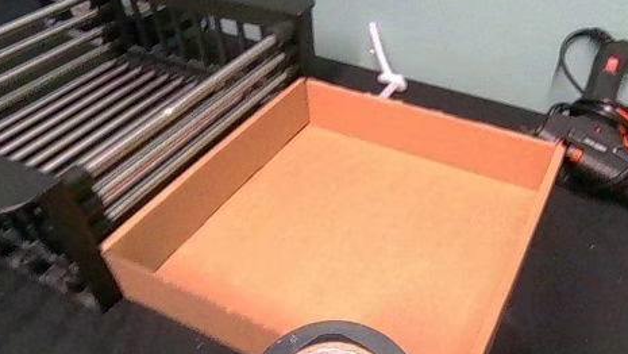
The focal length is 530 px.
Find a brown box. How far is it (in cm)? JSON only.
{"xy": [386, 215], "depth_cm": 34.8}
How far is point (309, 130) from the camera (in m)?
0.42
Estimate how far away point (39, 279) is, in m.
0.30
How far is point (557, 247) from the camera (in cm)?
32.7
